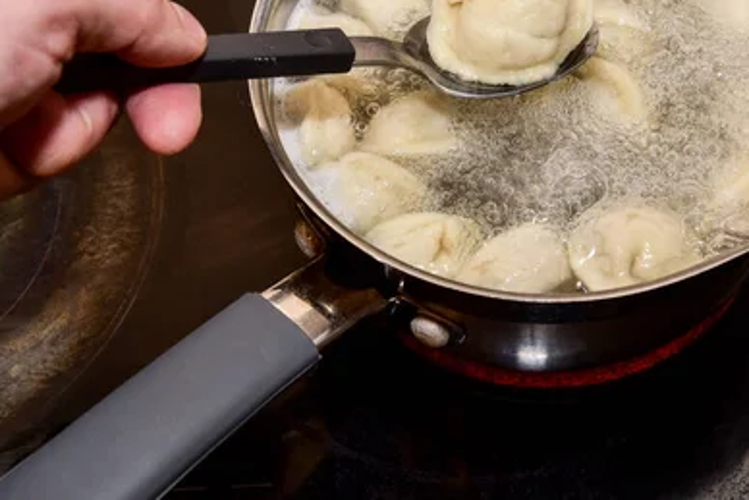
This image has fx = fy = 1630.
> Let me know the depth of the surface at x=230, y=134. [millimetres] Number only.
541
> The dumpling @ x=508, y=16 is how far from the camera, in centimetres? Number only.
46.9
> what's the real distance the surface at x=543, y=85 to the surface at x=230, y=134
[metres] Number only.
0.111
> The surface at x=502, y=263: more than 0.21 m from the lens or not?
Yes.
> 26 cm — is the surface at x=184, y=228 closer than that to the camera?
No.
